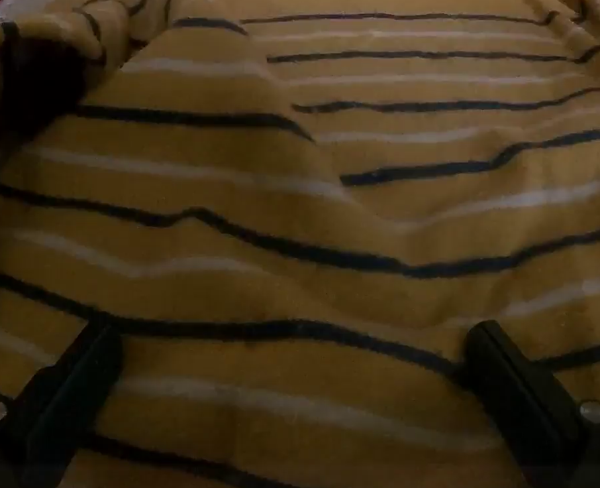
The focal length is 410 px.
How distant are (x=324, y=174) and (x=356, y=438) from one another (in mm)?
78

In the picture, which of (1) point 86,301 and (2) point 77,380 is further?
(1) point 86,301

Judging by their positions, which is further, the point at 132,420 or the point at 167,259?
the point at 167,259

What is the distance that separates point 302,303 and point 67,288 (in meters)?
0.075

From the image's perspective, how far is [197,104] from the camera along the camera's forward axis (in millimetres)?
138

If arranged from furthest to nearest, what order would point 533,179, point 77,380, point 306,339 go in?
point 533,179 → point 306,339 → point 77,380

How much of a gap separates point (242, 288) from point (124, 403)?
4.6cm

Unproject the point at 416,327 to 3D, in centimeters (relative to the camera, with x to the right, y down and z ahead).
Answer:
(3.2, 2.4, 10.8)

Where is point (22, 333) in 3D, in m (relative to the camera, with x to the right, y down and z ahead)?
(-0.089, 0.031, 0.107)

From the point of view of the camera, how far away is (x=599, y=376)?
0.089 meters

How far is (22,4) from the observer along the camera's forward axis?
26.3cm

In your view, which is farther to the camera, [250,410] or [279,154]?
[279,154]

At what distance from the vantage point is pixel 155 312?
0.356 feet

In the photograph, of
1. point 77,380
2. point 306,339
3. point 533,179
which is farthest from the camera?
point 533,179

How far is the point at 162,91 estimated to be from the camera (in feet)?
0.465

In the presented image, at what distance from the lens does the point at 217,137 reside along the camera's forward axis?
134 mm

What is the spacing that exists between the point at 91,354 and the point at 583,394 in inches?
5.19

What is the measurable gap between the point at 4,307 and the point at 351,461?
0.387 feet

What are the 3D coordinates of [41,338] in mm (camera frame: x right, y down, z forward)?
(-81, 32, 107)

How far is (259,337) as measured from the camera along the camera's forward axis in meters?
0.101

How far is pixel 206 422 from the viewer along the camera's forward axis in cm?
9.3

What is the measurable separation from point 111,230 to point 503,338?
0.396ft

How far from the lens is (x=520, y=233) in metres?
0.119
